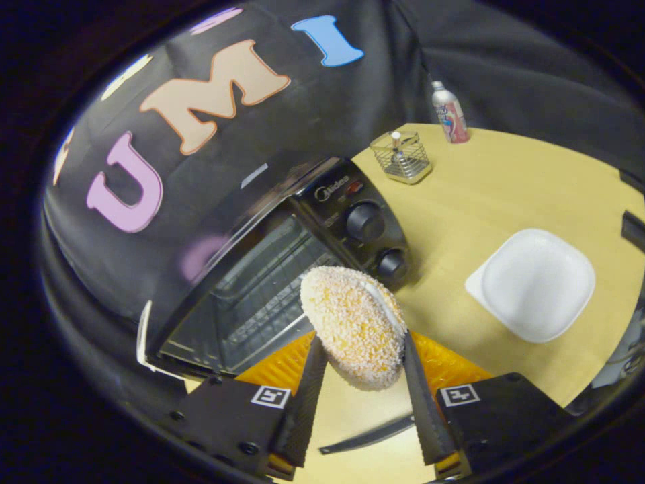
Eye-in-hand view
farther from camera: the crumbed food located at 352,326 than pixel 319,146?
nope
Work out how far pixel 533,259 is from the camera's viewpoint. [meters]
roughly 0.161 meters
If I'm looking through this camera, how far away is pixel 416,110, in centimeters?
roughly 62.5 centimeters
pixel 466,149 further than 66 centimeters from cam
nope
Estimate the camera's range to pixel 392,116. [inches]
roughly 24.3 inches
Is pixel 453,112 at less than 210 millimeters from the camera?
nope
